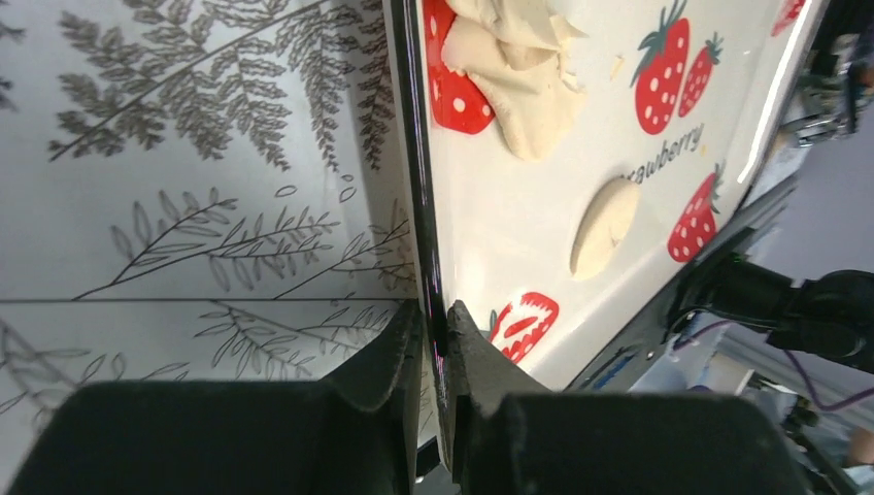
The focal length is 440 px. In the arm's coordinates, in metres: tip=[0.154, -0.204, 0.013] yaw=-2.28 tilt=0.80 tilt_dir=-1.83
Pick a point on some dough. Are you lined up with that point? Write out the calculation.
Dough: pixel (520, 77)
Spot straight below the gripper: (423, 301)
Error right in the image: about 0.033 m
Error up in the image: about 0.069 m
Image right, in the arm's axes = (cos(yaw), sin(yaw)) = (cos(-2.28), sin(-2.28)) = (-0.651, -0.759)
Image up, in the arm's axes = (-sin(yaw), cos(yaw)) = (0.759, -0.651)
Move = error right * image right + error up * image up = 0.033 * (-0.651, -0.759) + 0.069 * (0.759, -0.651) = (0.031, -0.070) m
New position = tip + move = (0.154, -0.204) + (0.031, -0.070) = (0.185, -0.274) m
Length of the move = sqrt(0.031^2 + (-0.070)^2) = 0.077 m
Lined up (within 0.02 m)? 0.077 >= 0.02, so no
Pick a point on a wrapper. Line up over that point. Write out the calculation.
Wrapper: pixel (603, 225)
Spot straight below the gripper: (423, 301)
Error right in the image: about 0.107 m
Error up in the image: about -0.006 m, after correcting for the viewing angle (in raw pixels, the point is above the landing spot)
Image right, in the arm's axes = (cos(yaw), sin(yaw)) = (cos(-2.28), sin(-2.28)) = (-0.651, -0.759)
Image up, in the arm's axes = (-sin(yaw), cos(yaw)) = (0.759, -0.651)
Move = error right * image right + error up * image up = 0.107 * (-0.651, -0.759) + (-0.006) * (0.759, -0.651) = (-0.074, -0.077) m
New position = tip + move = (0.154, -0.204) + (-0.074, -0.077) = (0.080, -0.281) m
Length of the move = sqrt((-0.074)^2 + (-0.077)^2) = 0.107 m
Lined up before the move (within 0.02 m)? 0.107 >= 0.02, so no
